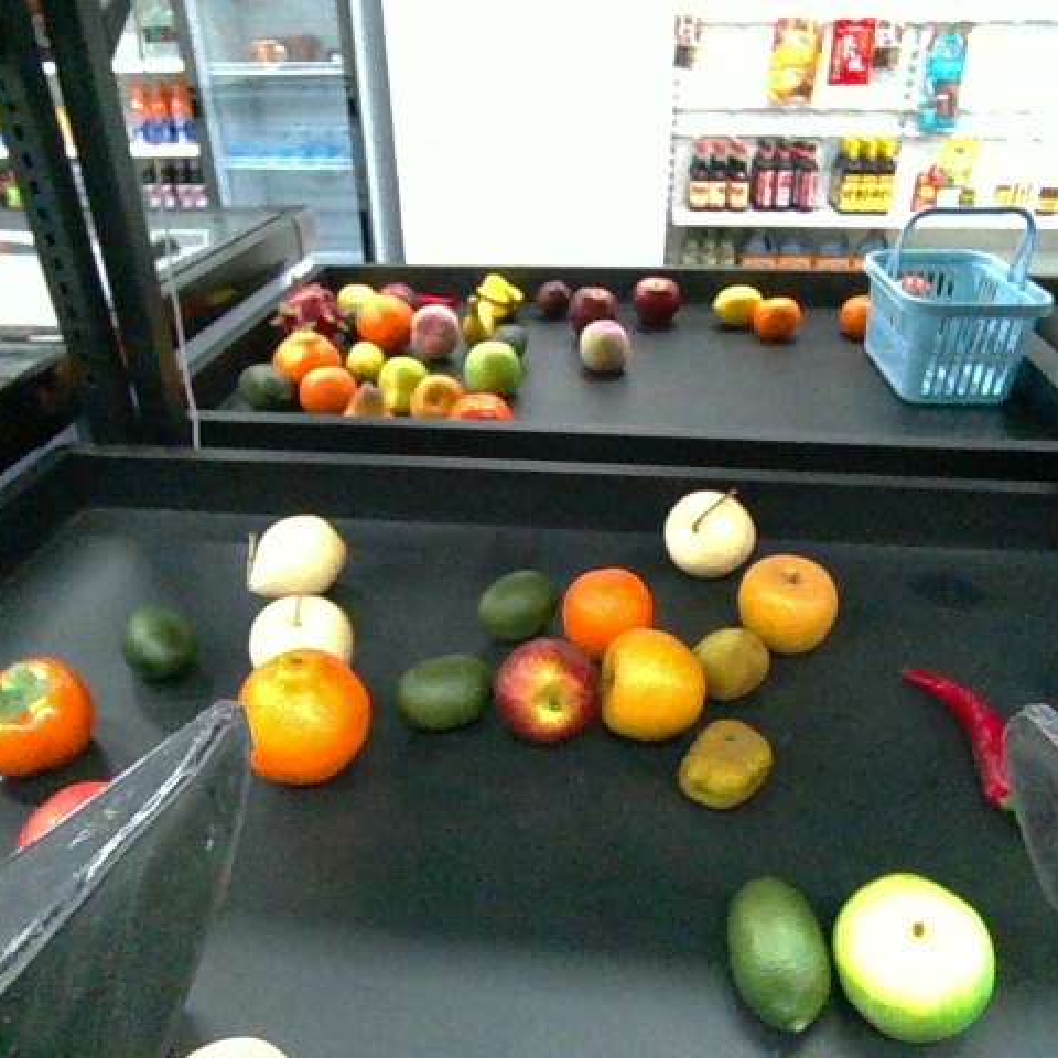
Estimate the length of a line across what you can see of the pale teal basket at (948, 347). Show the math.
True span ≈ 24.1 cm
Opposite edges: (871, 306), (1052, 306)
Span in pixels = 1052 − 871 = 181 px
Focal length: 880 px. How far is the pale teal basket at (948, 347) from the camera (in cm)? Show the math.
Distance from the camera = focal length × true span / span in pixels = 880 × 24.1 / 181 = 117.2 cm
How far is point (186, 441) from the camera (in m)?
1.055
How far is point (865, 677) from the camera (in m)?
0.753
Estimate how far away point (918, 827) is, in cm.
61.1
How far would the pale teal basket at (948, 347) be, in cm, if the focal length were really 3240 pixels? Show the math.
Distance from the camera = focal length × true span / span in pixels = 3240 × 24.1 / 181 = 431.4 cm
